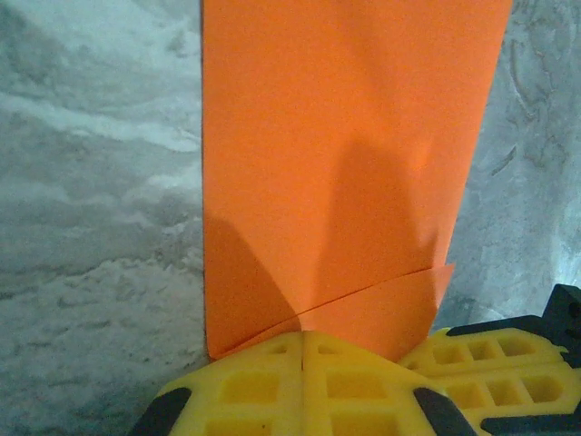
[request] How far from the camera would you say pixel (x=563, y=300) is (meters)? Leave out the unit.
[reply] 0.152
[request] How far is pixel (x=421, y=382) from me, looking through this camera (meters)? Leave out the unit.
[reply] 0.065
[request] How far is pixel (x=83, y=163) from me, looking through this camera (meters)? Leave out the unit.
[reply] 0.049
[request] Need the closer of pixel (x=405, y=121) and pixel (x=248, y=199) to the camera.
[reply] pixel (x=248, y=199)
